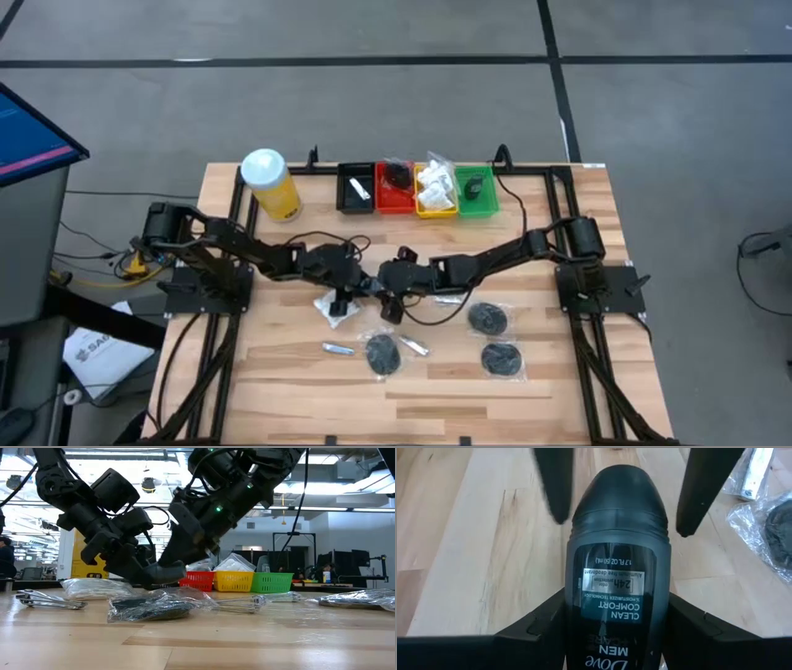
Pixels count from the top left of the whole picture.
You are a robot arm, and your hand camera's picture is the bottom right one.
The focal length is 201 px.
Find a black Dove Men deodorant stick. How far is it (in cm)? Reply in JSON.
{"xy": [618, 565], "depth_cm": 7.5}
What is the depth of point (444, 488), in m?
0.19
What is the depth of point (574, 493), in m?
0.18
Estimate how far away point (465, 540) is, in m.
0.16
